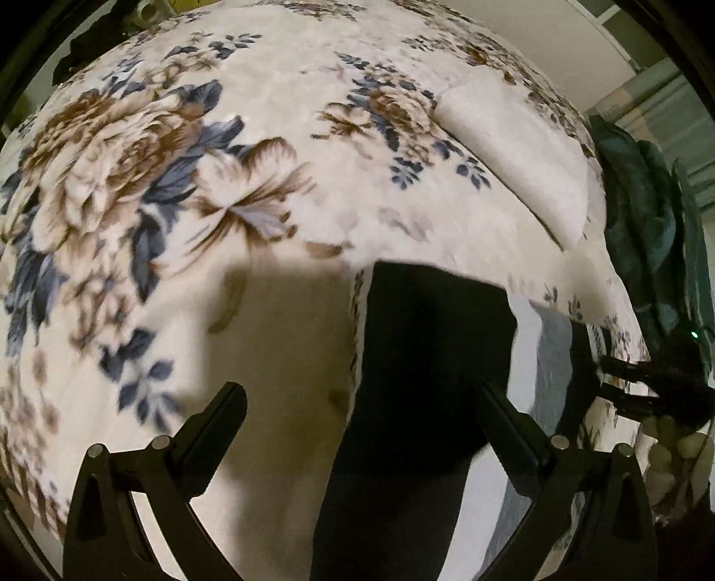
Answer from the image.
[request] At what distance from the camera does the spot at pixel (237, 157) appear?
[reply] approx. 16.4 cm
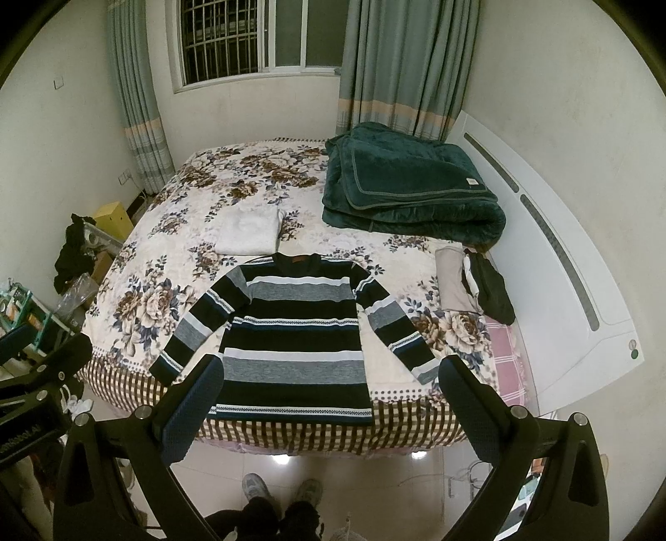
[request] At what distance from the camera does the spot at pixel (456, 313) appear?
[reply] approx. 86.5 cm
